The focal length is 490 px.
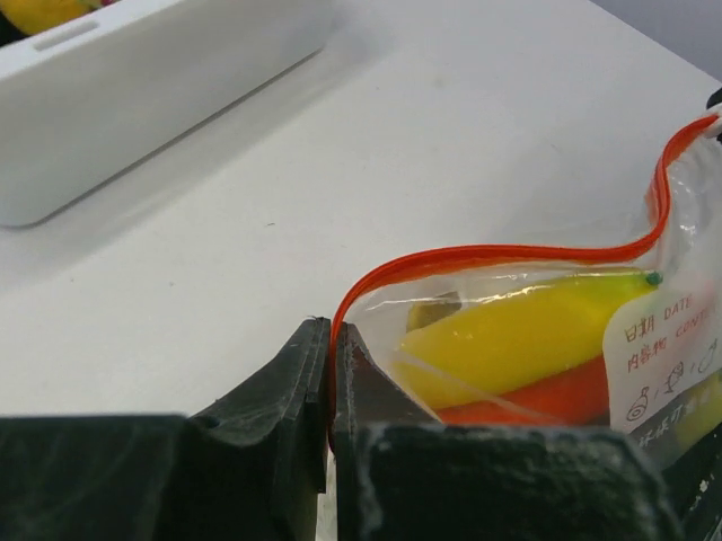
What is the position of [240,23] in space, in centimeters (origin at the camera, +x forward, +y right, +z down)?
(38.4, -9.5, -19.5)

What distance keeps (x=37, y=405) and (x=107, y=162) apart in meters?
0.184

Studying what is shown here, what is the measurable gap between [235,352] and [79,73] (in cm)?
20.2

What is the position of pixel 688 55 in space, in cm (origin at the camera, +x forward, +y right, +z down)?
(66.4, 44.0, -28.9)

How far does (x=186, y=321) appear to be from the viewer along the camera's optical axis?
0.345 metres

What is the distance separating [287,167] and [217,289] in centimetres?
13.5

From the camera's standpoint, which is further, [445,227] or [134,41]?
[445,227]

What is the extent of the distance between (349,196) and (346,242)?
0.049 meters

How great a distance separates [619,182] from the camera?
1.625 feet

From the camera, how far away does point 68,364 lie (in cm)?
31.6

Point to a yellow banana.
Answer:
(525, 333)

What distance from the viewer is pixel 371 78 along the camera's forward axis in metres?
0.518

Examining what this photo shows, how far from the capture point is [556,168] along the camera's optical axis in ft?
1.614

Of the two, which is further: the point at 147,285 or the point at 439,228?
the point at 439,228

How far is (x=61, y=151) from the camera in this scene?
0.328m

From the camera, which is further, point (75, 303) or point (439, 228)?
point (439, 228)

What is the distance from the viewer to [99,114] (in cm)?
33.2

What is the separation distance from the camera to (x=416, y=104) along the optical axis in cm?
50.8
